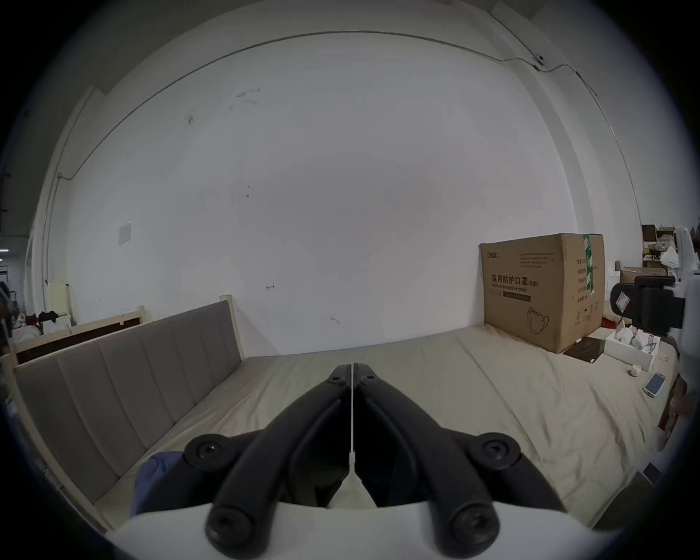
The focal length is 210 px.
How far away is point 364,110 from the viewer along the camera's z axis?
104.1 centimetres

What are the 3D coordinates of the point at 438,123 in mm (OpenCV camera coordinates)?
(596, -1065, 1057)

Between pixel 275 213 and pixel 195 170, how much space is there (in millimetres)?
746

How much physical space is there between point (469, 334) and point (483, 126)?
149.7 centimetres

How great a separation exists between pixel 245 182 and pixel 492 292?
1.613m

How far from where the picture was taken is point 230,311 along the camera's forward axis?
3.445 ft

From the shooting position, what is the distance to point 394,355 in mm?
937

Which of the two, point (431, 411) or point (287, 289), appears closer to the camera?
point (431, 411)

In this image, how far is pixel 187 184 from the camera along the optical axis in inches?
40.55

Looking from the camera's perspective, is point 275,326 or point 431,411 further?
point 275,326

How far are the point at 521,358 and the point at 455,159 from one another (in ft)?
3.911

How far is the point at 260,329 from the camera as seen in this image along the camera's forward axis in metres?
1.106

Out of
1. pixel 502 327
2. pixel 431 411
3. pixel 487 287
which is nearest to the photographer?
pixel 431 411

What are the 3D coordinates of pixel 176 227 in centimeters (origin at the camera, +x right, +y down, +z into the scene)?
(-117.0, -36.0, 104.7)

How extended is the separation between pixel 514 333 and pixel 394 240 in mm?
844

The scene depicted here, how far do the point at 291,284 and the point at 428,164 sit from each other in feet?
3.527

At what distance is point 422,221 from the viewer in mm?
1102

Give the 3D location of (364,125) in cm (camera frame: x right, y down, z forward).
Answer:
(8.5, -96.2, 104.9)

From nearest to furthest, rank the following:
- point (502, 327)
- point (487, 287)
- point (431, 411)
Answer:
point (431, 411) → point (502, 327) → point (487, 287)

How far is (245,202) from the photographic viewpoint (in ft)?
3.471

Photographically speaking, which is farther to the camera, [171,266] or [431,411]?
[171,266]

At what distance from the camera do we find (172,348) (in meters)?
0.545

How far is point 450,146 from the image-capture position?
107.0 cm
